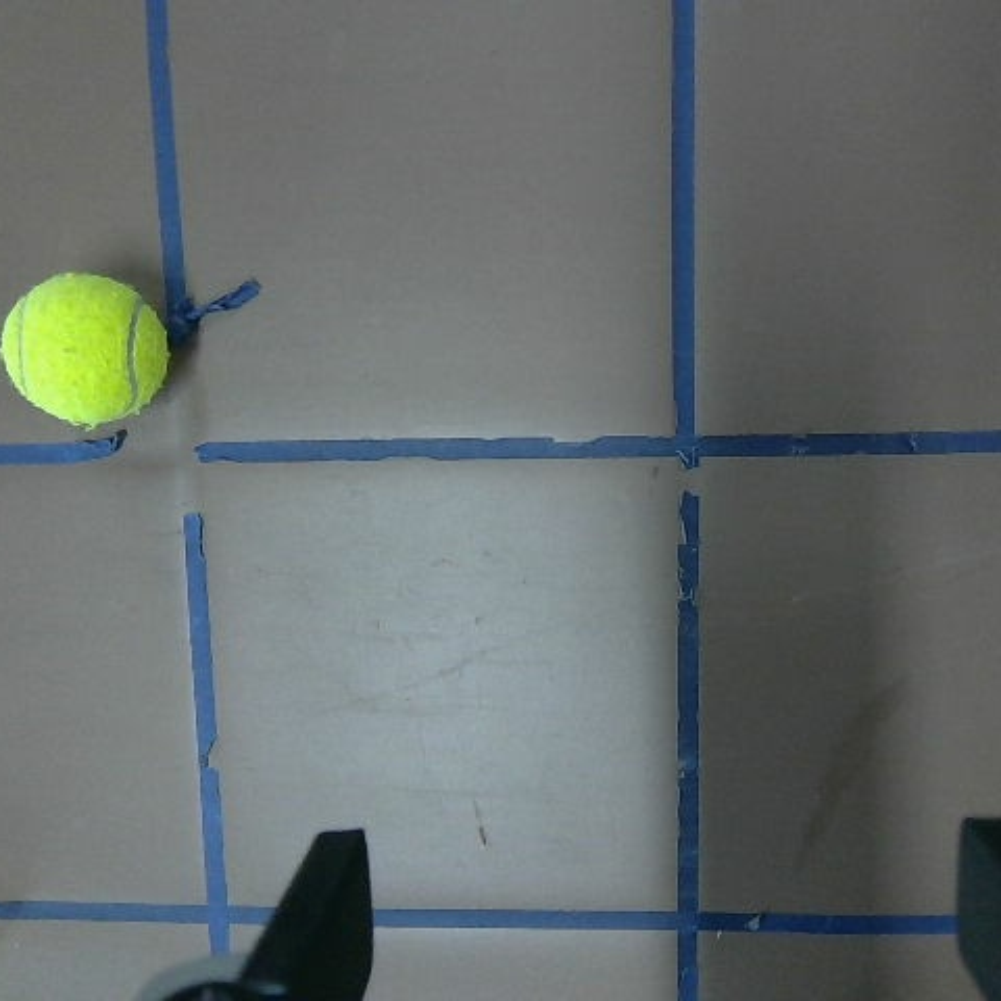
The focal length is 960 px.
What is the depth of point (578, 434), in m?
0.456
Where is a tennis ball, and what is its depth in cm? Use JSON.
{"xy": [82, 338], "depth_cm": 40.5}
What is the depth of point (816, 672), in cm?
46.5
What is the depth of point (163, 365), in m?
0.443
